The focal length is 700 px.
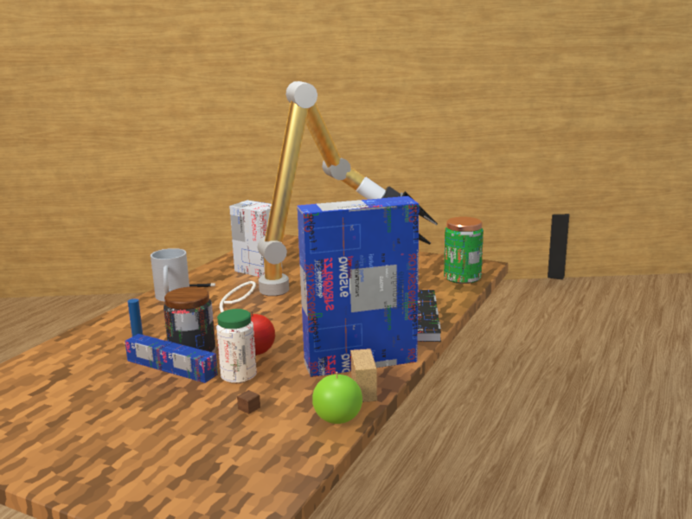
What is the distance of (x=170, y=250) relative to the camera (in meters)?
1.615

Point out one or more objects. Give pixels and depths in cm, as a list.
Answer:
- cylinder (135, 317): 136.5 cm
- box (171, 357): 123.4 cm
- cube (248, 401): 110.4 cm
- jar (236, 346): 117.8 cm

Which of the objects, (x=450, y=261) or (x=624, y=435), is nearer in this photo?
(x=450, y=261)

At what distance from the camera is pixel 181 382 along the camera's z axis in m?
1.215

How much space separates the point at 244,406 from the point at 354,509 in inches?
47.20

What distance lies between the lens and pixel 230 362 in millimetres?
1188

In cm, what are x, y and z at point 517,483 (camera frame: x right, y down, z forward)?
(55.3, 72.3, 226.7)

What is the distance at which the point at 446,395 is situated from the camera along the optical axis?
9.215 feet

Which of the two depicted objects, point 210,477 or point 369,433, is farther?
point 369,433

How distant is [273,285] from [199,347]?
33.6 centimetres

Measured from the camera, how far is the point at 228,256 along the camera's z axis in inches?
73.65

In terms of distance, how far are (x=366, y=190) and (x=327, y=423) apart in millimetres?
746

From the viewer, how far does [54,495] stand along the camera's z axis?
93.0 cm

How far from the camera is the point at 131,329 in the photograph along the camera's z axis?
4.513ft

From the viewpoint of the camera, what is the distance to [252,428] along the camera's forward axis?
3.518ft

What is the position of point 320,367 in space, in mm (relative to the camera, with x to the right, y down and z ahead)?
(-44, 187, 1221)

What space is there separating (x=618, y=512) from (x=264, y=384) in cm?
144.4
